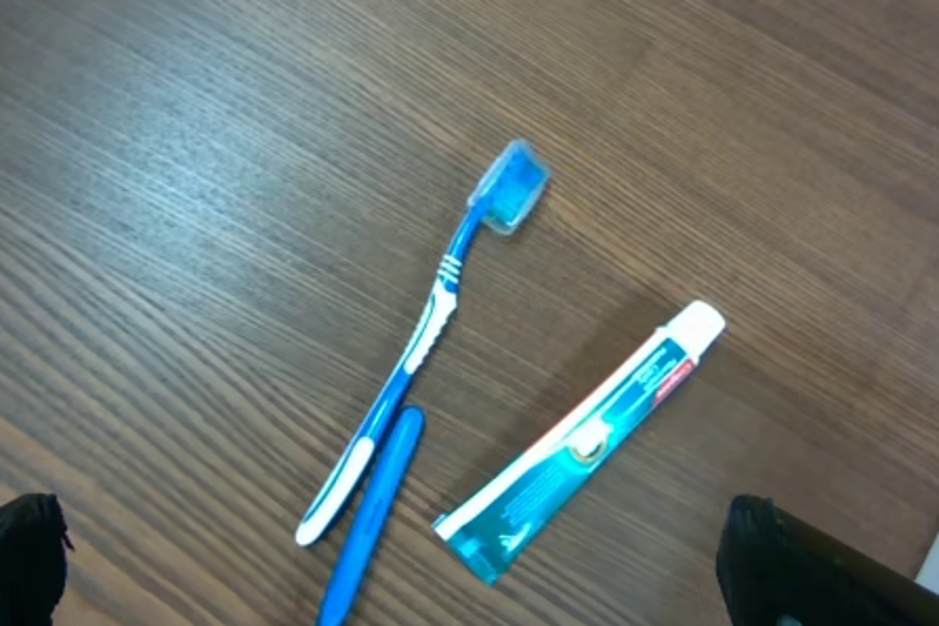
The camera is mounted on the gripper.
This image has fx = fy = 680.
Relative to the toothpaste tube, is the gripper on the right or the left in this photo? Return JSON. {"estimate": "left"}
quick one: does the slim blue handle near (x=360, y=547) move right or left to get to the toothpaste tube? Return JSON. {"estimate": "right"}
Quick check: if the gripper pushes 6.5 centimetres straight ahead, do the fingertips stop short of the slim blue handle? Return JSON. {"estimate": true}
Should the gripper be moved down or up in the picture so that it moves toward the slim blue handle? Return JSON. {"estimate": "down"}
